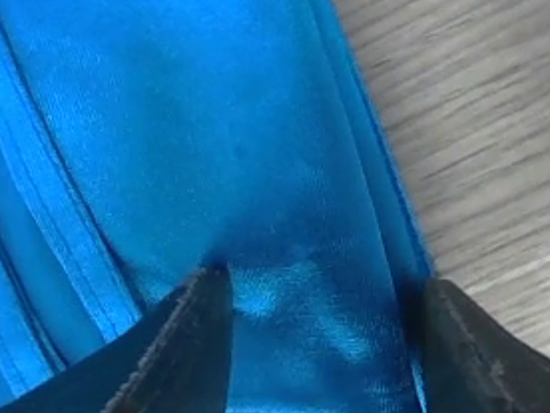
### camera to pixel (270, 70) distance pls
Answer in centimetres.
13.2

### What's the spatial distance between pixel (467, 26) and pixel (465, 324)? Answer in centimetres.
5.4

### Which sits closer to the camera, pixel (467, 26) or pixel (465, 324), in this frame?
pixel (465, 324)

